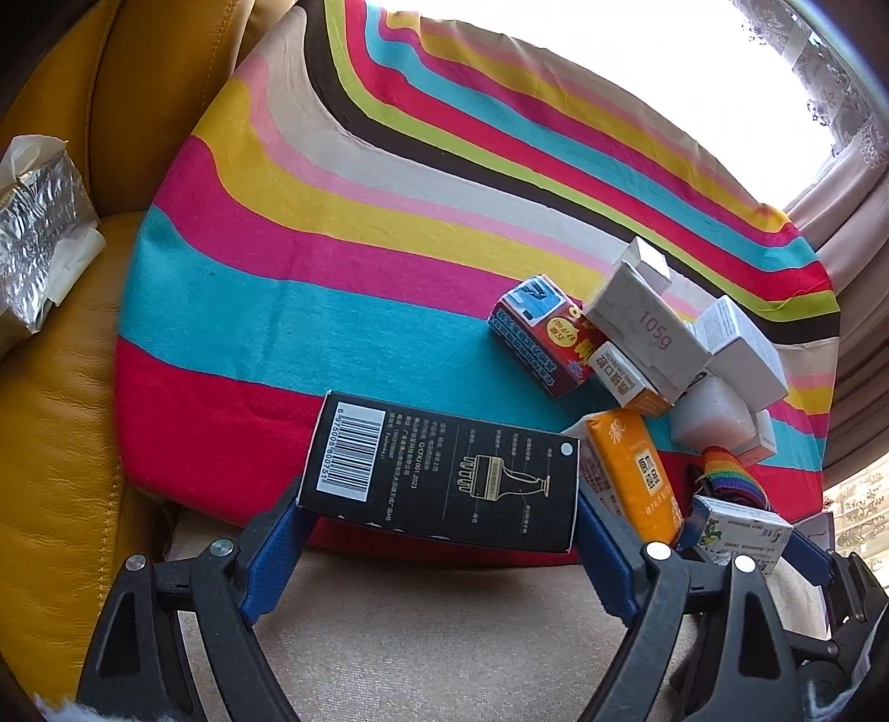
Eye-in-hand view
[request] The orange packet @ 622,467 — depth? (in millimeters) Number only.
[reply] 126
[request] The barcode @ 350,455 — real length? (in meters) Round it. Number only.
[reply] 0.03
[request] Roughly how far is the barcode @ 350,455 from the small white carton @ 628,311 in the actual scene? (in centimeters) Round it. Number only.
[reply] 13
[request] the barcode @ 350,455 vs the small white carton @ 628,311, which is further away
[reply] small white carton
